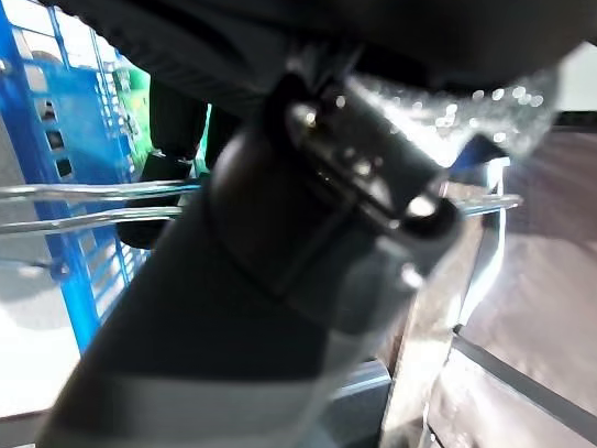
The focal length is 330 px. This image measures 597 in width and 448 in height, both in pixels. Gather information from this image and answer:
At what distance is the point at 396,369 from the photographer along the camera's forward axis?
0.72 m

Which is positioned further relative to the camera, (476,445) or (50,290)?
(476,445)

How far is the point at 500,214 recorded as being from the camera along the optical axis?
2.396ft

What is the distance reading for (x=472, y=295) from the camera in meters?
0.76

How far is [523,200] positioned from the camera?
683 millimetres

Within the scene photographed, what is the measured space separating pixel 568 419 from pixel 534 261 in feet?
0.99

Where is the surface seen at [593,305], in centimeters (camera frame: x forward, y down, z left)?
(59.3, 15.0, -54.4)

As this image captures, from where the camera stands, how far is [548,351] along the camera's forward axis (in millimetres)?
633

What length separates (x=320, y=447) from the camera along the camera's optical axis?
66.3 cm

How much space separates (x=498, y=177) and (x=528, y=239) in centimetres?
15.1

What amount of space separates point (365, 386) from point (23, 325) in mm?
610

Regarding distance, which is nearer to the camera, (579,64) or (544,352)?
(579,64)

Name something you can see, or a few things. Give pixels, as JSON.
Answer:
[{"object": "blue mesh", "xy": [57, 144]}, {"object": "wire handles", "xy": [47, 193]}]

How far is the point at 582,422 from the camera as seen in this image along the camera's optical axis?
56.7 centimetres

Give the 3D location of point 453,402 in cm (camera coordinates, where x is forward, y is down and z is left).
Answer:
(77.1, 42.8, -37.1)

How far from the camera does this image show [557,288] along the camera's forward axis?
64.7 centimetres

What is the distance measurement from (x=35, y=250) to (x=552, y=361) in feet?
2.94
